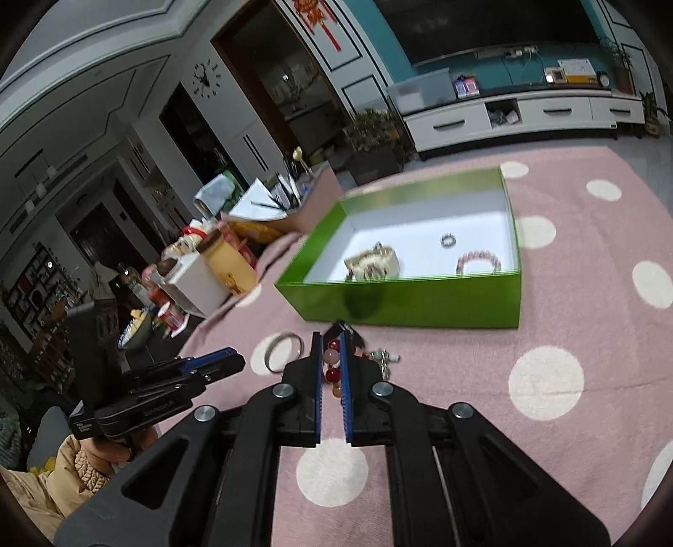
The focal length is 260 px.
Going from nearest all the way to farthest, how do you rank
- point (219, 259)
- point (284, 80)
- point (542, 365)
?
point (542, 365)
point (219, 259)
point (284, 80)

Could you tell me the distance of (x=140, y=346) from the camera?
2.043 ft

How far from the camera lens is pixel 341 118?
3492mm

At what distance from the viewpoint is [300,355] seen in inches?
12.29

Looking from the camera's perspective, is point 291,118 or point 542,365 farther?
point 291,118

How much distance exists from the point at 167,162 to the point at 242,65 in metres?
1.874

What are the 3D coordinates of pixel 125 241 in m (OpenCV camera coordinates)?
(-3.902, -0.602, 3.689)

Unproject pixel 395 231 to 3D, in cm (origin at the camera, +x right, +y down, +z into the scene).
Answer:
(10.2, -6.8, 41.1)

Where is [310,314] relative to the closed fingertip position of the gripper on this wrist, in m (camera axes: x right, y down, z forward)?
(-0.031, 0.018, 0.209)

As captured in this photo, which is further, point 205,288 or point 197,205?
point 197,205

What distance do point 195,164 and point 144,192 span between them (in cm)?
117.6

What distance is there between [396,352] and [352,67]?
87.55 inches

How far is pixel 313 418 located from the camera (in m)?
0.071

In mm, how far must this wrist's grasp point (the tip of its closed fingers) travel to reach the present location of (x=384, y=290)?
119

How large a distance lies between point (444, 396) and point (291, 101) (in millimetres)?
4481

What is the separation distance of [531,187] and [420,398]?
0.375m

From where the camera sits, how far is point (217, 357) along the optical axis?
0.211 m

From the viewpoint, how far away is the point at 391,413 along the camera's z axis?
0.068 m

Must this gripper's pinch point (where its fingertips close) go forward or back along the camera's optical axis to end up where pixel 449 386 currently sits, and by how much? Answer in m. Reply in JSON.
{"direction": "forward", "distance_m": 0.065}

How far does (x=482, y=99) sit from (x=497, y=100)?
0.376ft

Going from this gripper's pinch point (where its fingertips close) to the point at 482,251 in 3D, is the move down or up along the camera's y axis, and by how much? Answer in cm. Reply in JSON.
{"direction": "up", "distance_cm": 6.4}

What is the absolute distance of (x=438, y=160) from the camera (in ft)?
5.338

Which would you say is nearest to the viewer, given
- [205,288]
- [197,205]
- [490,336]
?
[490,336]

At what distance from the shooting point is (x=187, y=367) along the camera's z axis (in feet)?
0.672

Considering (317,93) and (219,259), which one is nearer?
(219,259)

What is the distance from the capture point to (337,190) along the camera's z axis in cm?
63.4

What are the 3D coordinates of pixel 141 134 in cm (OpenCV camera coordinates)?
(-279.7, -202.5, 260.1)
